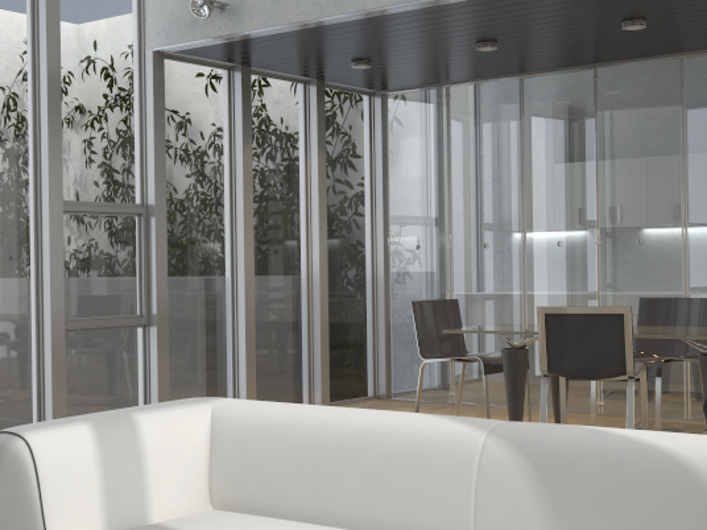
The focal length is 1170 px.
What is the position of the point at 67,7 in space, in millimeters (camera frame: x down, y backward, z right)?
(-1683, -7604, -1865)

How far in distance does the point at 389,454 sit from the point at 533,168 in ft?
20.4

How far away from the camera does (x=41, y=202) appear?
24.1ft

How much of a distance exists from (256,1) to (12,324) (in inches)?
101

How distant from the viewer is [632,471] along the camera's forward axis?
3052mm

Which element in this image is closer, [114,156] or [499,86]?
[114,156]

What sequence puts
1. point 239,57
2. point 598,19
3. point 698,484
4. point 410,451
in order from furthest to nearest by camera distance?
point 239,57 > point 598,19 > point 410,451 > point 698,484

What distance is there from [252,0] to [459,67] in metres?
2.16

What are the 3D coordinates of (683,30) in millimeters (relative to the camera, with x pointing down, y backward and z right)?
(-1547, -7780, 2183)

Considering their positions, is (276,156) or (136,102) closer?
(136,102)

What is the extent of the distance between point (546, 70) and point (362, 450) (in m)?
6.30

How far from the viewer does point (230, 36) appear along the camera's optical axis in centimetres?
762

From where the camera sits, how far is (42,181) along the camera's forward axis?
289 inches

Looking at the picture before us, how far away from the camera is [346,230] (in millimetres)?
10011

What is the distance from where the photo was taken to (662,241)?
8.78 meters

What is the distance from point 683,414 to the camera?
8.70 m

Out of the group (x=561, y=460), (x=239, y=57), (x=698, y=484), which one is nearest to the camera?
(x=698, y=484)

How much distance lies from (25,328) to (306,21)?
260cm

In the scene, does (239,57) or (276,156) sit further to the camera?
(276,156)

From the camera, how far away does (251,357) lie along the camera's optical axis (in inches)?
348

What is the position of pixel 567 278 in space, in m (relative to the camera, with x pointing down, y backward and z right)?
(0.11, -9.22, 1.68)

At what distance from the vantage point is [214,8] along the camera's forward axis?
7.53 m

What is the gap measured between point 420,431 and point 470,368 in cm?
632
